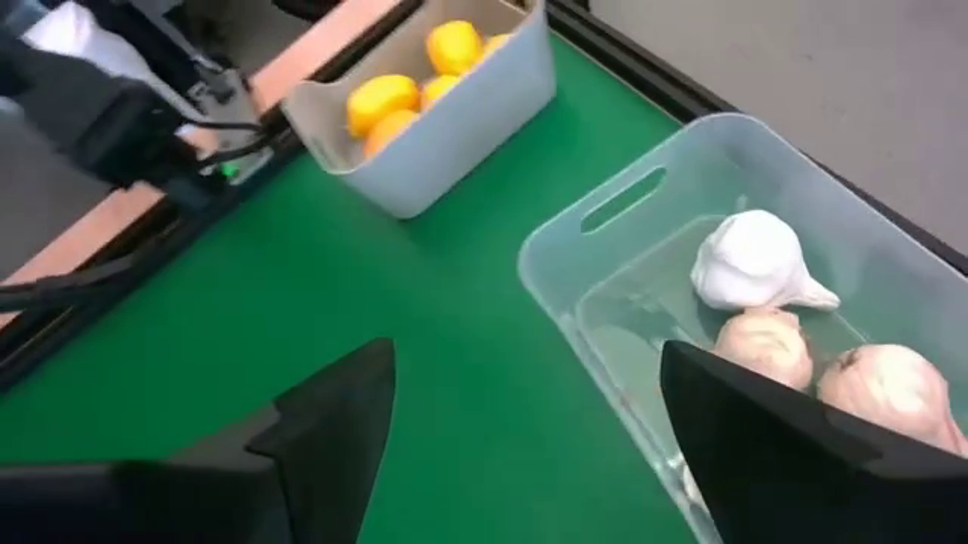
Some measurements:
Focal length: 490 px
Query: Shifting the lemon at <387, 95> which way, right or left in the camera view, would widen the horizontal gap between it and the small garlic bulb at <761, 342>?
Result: left
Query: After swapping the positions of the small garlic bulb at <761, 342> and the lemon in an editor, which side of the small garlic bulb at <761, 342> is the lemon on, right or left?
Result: right
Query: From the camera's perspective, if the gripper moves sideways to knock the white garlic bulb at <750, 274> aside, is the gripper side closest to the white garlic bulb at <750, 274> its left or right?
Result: right
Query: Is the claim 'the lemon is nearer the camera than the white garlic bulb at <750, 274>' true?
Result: no
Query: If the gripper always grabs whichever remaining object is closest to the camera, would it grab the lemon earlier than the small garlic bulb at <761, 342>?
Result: no
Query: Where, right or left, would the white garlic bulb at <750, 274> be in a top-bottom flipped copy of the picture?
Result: right
